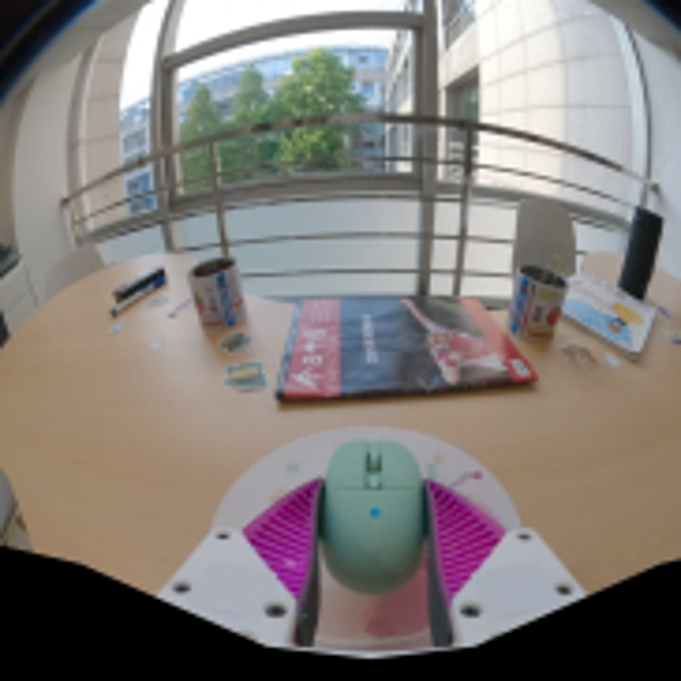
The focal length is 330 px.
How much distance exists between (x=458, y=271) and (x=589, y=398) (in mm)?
1529

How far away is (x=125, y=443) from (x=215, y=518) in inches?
5.96

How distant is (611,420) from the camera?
259 millimetres

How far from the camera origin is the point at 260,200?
1687mm

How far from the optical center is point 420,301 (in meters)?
0.476

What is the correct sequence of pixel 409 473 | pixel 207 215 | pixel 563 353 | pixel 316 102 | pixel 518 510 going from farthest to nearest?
pixel 207 215 → pixel 316 102 → pixel 563 353 → pixel 518 510 → pixel 409 473

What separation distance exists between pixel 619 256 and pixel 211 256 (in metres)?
2.054

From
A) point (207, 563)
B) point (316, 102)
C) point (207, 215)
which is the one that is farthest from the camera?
point (207, 215)

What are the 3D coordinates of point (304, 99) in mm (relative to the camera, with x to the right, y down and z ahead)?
(-219, -1262, 1348)

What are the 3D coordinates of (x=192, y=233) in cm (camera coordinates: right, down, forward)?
(-93.3, -67.3, 182.5)

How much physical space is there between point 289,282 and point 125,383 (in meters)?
1.607

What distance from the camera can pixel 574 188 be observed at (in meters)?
1.465

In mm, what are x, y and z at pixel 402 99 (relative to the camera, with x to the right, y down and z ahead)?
(277, -1254, 1317)

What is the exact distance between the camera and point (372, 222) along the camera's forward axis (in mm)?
1705

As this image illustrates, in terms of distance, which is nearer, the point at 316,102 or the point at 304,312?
the point at 304,312

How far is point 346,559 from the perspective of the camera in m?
0.114

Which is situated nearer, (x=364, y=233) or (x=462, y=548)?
(x=462, y=548)

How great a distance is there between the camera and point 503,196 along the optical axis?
1553 millimetres

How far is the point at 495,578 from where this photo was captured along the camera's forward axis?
6.6 cm

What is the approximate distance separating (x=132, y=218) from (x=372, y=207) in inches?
62.05

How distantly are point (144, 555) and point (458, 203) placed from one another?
6.080 feet

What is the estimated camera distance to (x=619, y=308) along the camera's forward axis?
44.6 centimetres

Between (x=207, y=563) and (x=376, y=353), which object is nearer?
(x=207, y=563)
